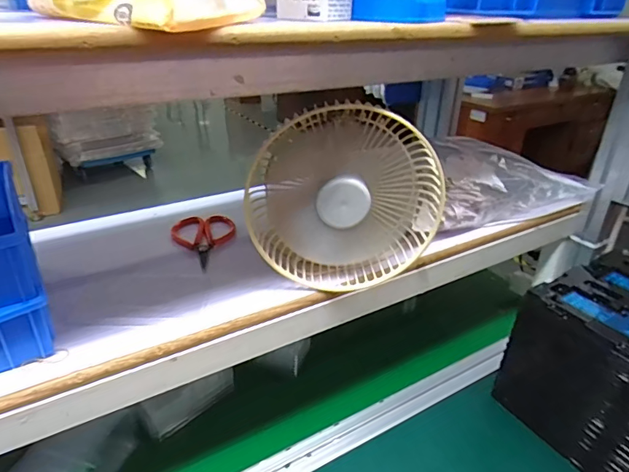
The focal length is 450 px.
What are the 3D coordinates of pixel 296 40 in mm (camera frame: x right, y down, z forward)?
(-13, -135, 313)

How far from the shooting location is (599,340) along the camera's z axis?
19.64 inches

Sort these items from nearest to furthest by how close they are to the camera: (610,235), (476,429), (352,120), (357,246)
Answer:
(352,120) → (357,246) → (476,429) → (610,235)

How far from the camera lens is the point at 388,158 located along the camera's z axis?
18.70 inches

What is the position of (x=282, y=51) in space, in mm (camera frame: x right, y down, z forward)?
(-23, -130, 319)

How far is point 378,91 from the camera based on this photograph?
94.0 cm

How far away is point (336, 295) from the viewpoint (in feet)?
1.632

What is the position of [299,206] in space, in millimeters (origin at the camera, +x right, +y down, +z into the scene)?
(-15, -30, 463)

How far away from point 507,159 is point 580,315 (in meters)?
0.229

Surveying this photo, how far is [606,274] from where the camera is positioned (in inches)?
24.15

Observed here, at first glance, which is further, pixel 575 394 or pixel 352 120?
pixel 575 394

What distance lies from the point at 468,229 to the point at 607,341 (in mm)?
209

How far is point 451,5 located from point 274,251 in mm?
320

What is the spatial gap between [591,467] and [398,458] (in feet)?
0.739

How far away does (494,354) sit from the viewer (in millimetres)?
637

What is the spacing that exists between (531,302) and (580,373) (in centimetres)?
9.7

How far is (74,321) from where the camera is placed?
1.448 feet

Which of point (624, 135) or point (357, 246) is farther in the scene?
point (624, 135)

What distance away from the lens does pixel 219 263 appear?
529 mm

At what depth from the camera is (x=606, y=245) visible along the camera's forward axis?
725mm

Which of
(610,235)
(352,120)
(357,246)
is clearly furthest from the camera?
(610,235)

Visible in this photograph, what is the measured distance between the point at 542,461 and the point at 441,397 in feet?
0.460

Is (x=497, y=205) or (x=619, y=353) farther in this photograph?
(x=497, y=205)
